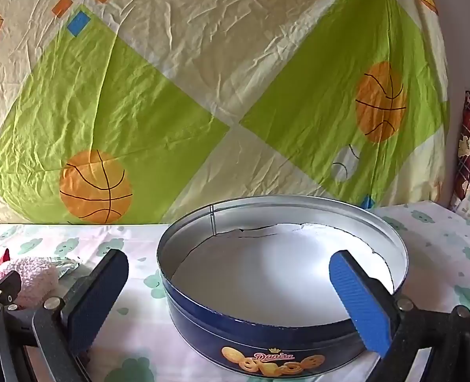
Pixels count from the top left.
In camera coordinates, the tin at (265, 336) has a depth of 5.3in.
The spot at pixel (243, 327) appears at a camera distance of 5.4in.
The distance between the lens and the spot at pixel (47, 239) is 14.3in.
Seen from the camera, the spot at pixel (170, 8) lies at a depth of 11.4in.
Relative to the camera, the spot at pixel (195, 221) sits at a depth of 13.0in.
